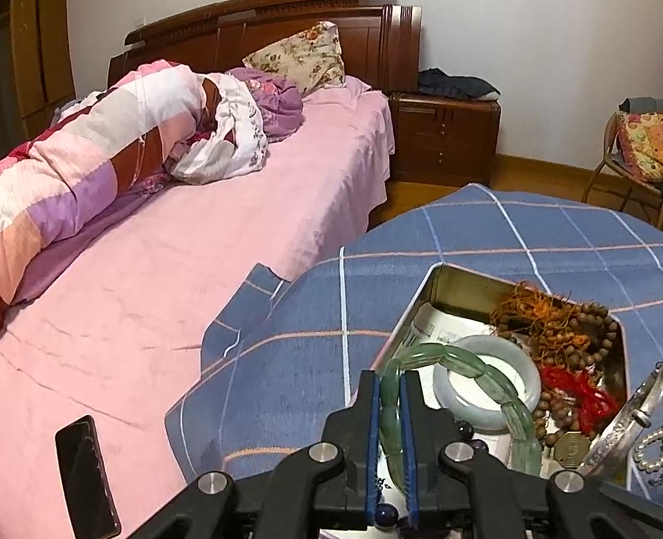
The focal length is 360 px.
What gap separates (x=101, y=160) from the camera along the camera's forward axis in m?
0.658

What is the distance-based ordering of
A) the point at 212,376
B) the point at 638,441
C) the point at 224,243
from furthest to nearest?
the point at 224,243 → the point at 212,376 → the point at 638,441

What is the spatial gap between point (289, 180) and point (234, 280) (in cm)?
37.8

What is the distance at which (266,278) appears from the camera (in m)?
0.537

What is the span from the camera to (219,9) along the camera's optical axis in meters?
1.610

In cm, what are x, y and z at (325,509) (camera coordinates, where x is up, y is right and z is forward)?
(-5.0, -0.3, 6.3)

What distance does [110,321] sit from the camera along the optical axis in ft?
1.634

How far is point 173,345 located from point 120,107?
611 millimetres

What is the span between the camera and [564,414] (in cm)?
17.4

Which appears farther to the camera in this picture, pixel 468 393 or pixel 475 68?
pixel 475 68

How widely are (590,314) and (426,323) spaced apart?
121 millimetres

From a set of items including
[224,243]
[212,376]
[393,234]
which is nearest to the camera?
[212,376]

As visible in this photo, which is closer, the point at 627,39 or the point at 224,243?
the point at 224,243

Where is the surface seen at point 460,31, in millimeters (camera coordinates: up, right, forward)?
(1327, 647, 1564)

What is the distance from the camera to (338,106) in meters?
1.427

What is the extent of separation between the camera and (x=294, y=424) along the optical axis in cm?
20.3

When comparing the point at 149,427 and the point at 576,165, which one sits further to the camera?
the point at 576,165

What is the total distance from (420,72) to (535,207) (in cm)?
170.7

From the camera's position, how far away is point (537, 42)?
146.5 centimetres

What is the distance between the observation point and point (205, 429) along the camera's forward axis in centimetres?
24.5

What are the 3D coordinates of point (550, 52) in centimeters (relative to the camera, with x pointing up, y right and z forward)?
(126.3, 116.9, 147.6)

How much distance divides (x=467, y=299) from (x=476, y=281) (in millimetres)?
19

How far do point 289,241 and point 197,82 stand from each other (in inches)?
26.04
